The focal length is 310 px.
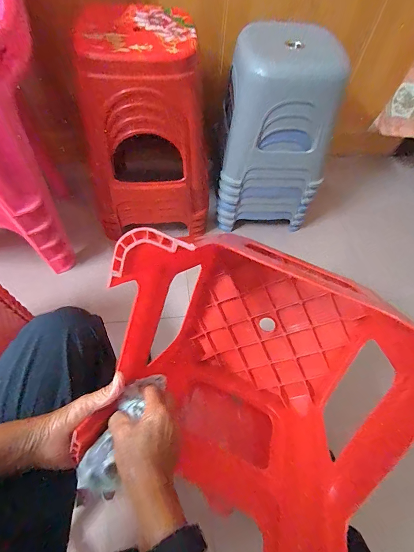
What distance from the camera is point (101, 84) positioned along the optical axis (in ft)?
2.110

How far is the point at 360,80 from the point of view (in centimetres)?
109.6

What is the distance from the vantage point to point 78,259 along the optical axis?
0.959m

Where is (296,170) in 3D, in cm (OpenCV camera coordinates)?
(25.2, -29.5, 87.1)

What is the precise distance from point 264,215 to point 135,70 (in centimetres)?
54.7

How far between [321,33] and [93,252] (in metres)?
0.820

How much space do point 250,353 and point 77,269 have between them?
66.5 cm

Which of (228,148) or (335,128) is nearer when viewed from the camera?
(228,148)

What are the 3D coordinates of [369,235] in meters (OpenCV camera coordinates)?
(0.638, -0.156, 1.214)

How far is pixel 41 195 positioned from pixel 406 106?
111.1cm

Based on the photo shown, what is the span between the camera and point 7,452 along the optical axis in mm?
300

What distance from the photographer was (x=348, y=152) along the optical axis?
1221 mm

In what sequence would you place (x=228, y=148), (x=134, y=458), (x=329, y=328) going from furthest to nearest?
(x=228, y=148), (x=329, y=328), (x=134, y=458)

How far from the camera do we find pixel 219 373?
1.792 ft

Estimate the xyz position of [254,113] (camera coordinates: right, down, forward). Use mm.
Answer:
(116, -394, 759)

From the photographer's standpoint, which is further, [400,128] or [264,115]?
[400,128]

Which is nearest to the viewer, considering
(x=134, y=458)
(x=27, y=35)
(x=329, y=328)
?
(x=134, y=458)

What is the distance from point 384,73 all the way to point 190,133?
744mm

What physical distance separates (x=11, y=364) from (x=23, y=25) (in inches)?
23.46

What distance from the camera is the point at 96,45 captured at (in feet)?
2.122

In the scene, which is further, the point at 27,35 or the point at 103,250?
the point at 103,250

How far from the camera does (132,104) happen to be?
0.695 meters

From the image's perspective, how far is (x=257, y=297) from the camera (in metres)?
0.496
